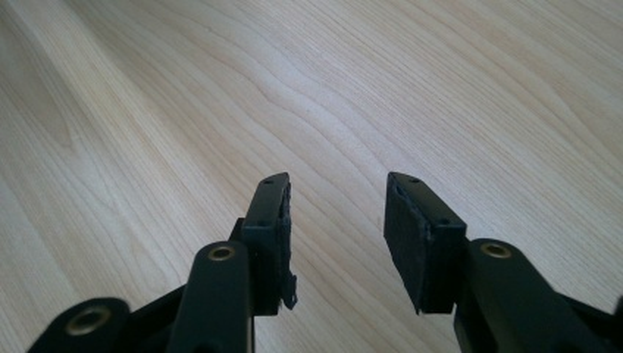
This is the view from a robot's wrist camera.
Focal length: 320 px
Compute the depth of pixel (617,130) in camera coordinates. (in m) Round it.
about 0.18 metres
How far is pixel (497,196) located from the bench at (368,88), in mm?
about 95 millimetres
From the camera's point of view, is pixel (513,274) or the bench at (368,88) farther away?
the bench at (368,88)
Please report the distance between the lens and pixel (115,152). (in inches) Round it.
about 7 inches
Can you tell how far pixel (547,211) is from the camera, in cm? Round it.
about 17 centimetres
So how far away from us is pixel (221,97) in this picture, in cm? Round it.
about 20 centimetres
